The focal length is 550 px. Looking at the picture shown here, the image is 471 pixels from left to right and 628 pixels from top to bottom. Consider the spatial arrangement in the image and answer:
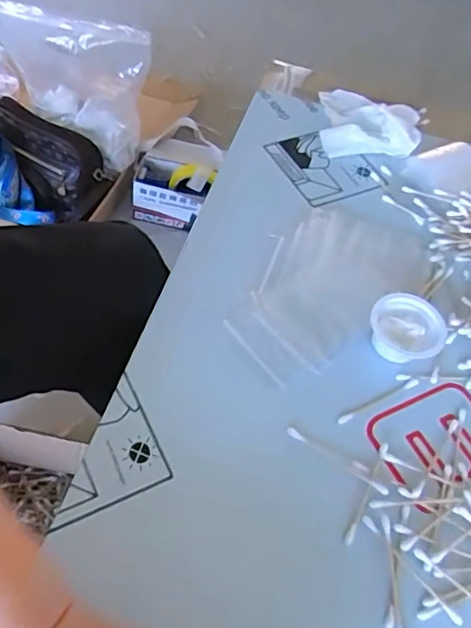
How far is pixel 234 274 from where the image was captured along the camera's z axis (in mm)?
457

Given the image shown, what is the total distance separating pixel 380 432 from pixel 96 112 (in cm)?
79.9

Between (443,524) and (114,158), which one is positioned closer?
(443,524)

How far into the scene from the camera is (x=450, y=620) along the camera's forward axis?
1.144 ft

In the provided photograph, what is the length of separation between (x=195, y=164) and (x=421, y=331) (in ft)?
2.262

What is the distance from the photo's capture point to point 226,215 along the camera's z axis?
1.628ft

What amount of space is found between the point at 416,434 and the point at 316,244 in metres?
0.173

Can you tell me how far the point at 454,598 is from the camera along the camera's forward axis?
0.354 metres

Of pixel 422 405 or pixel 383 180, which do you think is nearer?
pixel 422 405

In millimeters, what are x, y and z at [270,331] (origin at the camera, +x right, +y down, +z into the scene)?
(26, 13, 435)

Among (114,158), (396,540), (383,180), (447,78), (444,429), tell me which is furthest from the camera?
(447,78)

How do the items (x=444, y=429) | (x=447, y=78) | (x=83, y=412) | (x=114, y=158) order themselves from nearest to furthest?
(x=444, y=429) → (x=83, y=412) → (x=114, y=158) → (x=447, y=78)

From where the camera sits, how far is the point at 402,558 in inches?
14.16

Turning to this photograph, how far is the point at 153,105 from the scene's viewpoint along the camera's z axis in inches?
49.60

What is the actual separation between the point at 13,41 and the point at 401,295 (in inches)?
31.95

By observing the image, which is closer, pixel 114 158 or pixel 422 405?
pixel 422 405

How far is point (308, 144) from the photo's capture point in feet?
1.847

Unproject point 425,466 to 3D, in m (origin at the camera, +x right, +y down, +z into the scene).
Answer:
(0.127, 0.102, 0.398)

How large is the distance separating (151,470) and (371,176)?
354 millimetres

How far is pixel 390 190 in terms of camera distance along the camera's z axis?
54.7 centimetres

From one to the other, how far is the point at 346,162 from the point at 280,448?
1.011 ft

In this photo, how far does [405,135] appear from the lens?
0.546 meters

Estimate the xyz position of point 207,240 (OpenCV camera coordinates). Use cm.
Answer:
(-2.5, -6.4, 47.8)
